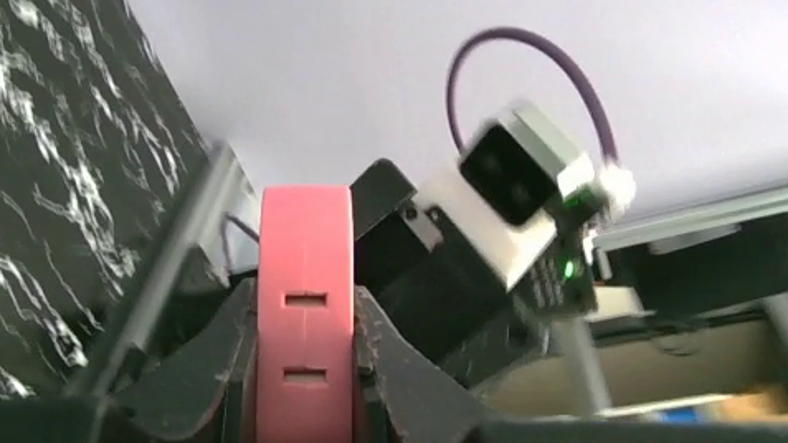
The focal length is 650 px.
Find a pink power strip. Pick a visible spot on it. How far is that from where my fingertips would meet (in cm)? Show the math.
Where the fingertips would meet: pixel (308, 299), depth ≈ 14.9 cm
Pink power strip: pixel (304, 359), depth ≈ 11.0 cm
Ahead = object depth - fingertip depth = 11.0 - 14.9 = -3.9 cm
Right of the fingertips ≈ 0.0 cm
Down from the fingertips ≈ 0.5 cm
Total distance = sqrt(ahead^2 + right^2 + down^2) = sqrt((-3.9)^2 + 0.0^2 + 0.5^2) = 3.9 cm
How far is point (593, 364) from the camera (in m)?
1.029
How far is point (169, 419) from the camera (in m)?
0.073
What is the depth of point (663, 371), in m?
4.128
